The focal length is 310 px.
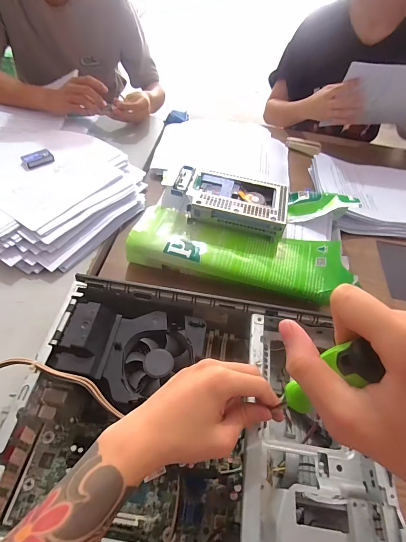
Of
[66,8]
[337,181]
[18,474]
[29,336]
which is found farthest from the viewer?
[66,8]

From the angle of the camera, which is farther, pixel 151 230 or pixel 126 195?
pixel 126 195

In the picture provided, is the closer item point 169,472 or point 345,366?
point 345,366

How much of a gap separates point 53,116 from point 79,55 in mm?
282

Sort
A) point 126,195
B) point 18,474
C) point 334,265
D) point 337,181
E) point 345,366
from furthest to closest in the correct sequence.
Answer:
point 337,181
point 126,195
point 334,265
point 18,474
point 345,366

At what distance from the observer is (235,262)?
489mm

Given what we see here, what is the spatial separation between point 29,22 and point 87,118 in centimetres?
34.1

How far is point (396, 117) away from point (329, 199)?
2.013ft

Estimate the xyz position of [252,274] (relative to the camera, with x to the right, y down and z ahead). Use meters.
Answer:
(0.077, 0.006, 0.484)

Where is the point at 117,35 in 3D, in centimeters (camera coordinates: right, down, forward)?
(-25.6, -70.0, 93.5)

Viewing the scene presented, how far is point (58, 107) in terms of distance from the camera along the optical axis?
0.808 meters

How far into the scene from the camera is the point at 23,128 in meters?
0.781

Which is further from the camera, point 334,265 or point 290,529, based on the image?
point 334,265

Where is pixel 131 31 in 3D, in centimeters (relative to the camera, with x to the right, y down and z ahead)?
(-21.4, -71.1, 93.2)

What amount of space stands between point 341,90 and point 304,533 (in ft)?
2.807

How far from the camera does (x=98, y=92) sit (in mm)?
784

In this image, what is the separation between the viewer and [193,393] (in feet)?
0.835

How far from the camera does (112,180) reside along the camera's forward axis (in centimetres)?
60.8

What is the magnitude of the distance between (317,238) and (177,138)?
0.476 m

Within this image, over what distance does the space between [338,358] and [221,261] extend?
0.326 metres

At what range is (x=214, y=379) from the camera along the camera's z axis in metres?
0.257

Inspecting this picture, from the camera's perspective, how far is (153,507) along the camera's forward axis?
1.082ft

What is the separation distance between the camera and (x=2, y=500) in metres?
0.318
